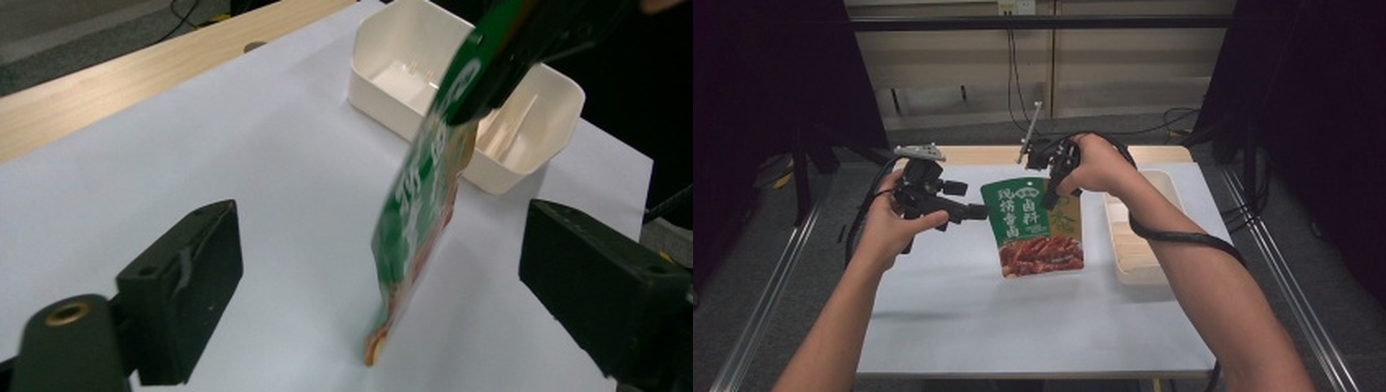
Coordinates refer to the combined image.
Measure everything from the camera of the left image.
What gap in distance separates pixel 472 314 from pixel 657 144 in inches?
23.89

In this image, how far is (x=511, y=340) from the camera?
0.294 m

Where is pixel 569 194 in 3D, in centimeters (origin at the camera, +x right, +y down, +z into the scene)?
(26.9, -0.2, 42.1)

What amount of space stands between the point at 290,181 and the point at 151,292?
276 mm

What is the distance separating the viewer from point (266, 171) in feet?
1.102

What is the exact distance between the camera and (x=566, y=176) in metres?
0.437

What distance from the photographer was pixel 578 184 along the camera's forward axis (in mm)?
436

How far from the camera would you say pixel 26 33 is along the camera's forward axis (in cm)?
122.5

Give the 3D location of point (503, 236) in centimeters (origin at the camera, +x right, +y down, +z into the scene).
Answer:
(16.2, 4.1, 35.9)

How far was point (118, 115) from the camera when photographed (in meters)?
0.335

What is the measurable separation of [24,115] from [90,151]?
0.306 ft

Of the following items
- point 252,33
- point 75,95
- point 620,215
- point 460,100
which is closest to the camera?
point 460,100

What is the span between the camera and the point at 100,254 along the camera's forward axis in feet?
0.848

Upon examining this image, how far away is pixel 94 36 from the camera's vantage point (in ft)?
4.259

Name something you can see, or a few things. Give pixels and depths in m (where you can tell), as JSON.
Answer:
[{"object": "white table sheet", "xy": [270, 164], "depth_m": 0.342}, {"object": "pouch", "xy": [417, 221]}]

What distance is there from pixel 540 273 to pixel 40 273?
30.3cm

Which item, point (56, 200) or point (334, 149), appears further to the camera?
point (334, 149)
